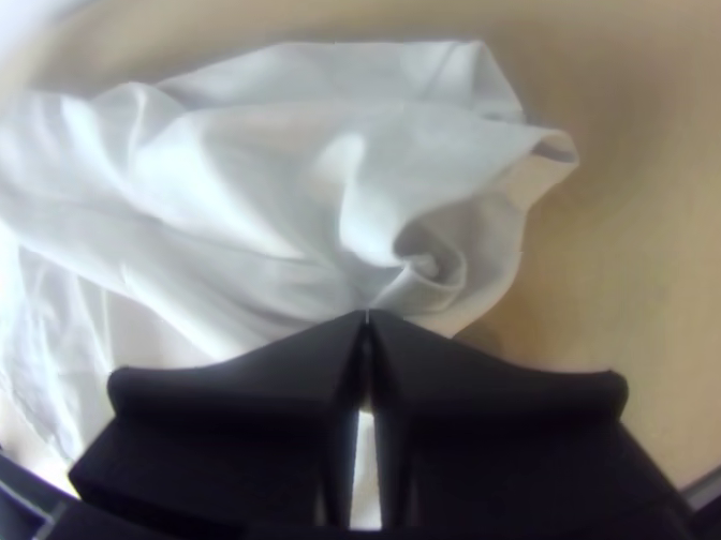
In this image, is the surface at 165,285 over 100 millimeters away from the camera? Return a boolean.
true
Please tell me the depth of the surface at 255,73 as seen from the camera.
168 millimeters
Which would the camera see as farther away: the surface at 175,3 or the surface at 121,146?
the surface at 175,3
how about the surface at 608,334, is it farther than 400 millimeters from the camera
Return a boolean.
false
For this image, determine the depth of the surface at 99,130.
183 millimeters
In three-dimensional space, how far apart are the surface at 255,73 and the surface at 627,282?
231 millimeters
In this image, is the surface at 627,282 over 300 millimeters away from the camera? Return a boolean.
false
